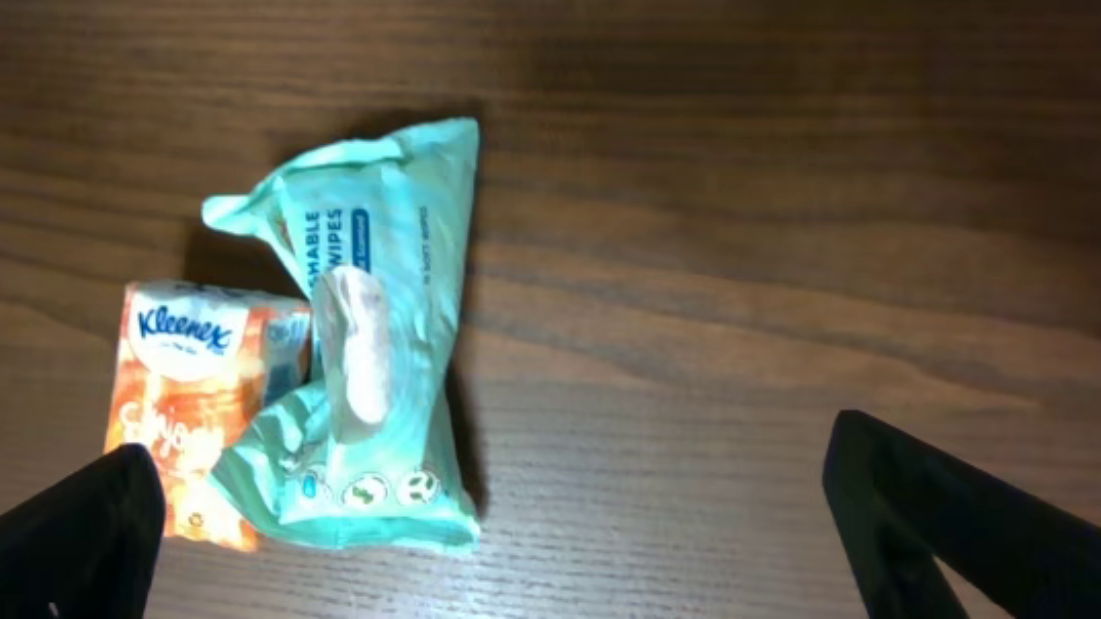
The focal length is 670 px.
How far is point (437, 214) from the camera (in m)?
0.19
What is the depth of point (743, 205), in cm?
20.0
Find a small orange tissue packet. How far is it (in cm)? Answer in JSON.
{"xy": [214, 341], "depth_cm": 18.9}
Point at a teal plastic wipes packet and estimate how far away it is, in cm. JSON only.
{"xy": [337, 474], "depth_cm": 16.9}
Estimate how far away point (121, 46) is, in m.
0.23
